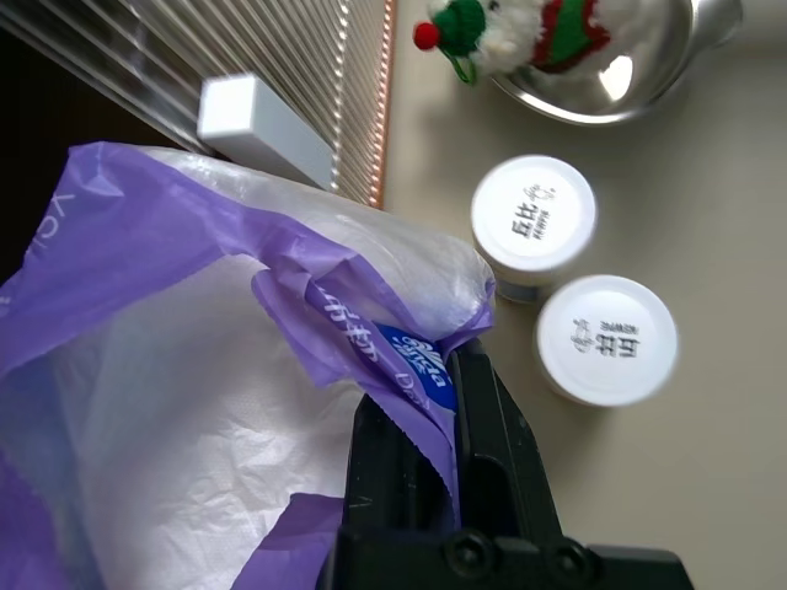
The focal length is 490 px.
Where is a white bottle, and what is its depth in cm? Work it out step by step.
Position in the image: (534, 205)
Edges: (482, 180), (569, 261)
Size in pixels = √((569 − 482)² + (261 − 180)²) = 119 px
Physical size ≈ 4.8 cm
Distance = focal length × physical size ÷ size in pixels = 490 × 4.8 ÷ 119 = 19.8 cm
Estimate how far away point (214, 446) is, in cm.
11.8
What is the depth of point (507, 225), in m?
0.191
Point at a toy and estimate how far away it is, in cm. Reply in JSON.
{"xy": [567, 37], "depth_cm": 25.4}
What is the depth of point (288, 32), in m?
0.211
